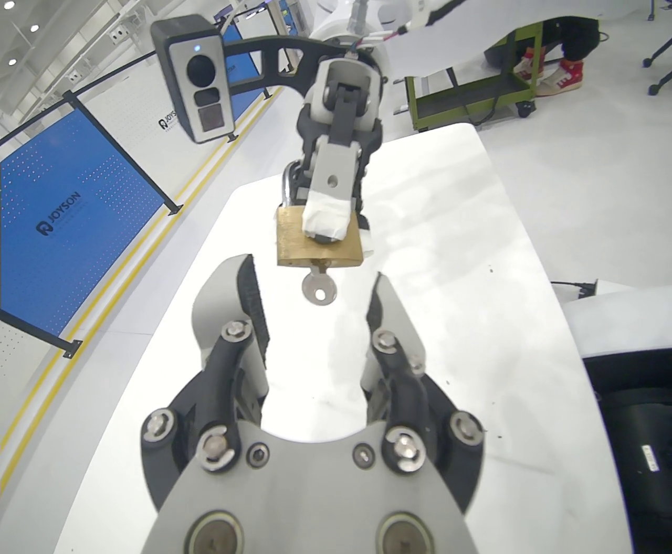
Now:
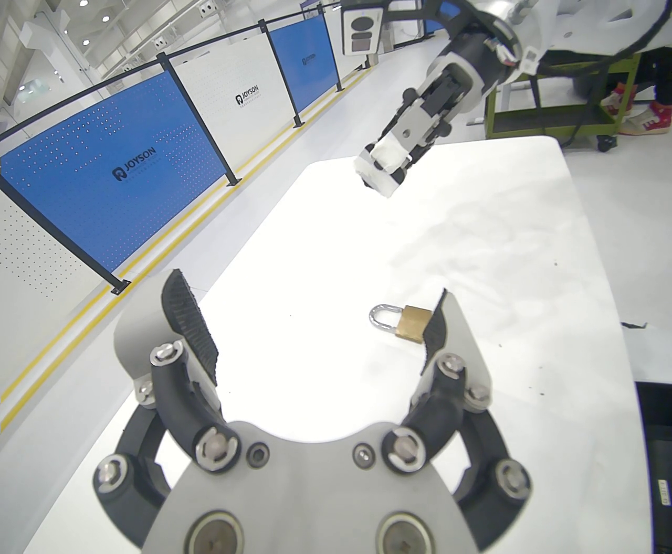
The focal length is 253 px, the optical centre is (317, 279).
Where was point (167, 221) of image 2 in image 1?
[110, 266]
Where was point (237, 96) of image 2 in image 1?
[160, 121]
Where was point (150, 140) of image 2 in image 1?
[73, 184]
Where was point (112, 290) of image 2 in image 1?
[64, 355]
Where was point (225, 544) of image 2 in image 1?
on the gripper
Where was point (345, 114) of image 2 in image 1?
[277, 120]
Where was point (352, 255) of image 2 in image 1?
[284, 291]
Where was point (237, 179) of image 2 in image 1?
[178, 206]
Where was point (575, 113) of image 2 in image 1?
[491, 84]
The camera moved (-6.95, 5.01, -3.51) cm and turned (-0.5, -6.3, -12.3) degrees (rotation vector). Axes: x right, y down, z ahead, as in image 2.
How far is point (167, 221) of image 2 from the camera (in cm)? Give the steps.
In image 1: (110, 266)
Lens distortion: too large to triangulate
Depth ≈ 206.1 cm
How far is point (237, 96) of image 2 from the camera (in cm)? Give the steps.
In image 1: (160, 121)
Lens distortion: too large to triangulate
Depth ≈ 236.2 cm
